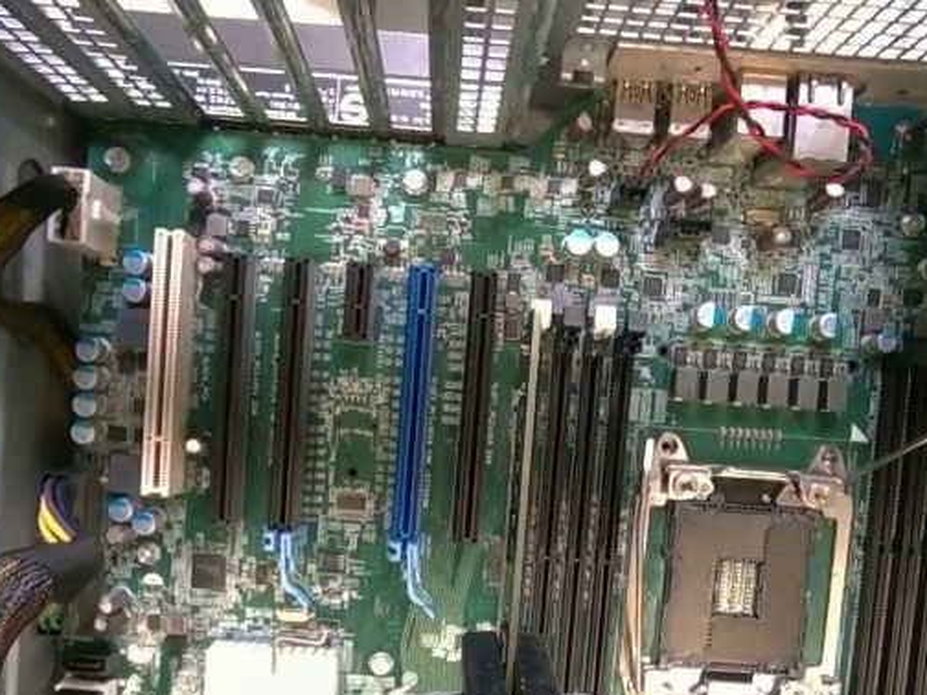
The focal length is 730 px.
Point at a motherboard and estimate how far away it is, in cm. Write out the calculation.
Position in the image: (416, 396)
Edge pixels: (78, 457), (875, 422)
Apparent span = sqrt((875 - 78)^2 + (457 - 422)^2) = 798 px
Real span ≈ 27.2 cm
Distance from the camera = focal length * real span / apparent span = 730 * 27.2 / 798 = 24.9 cm
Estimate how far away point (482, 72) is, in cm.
18.8
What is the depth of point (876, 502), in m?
0.245
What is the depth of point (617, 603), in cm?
24.9
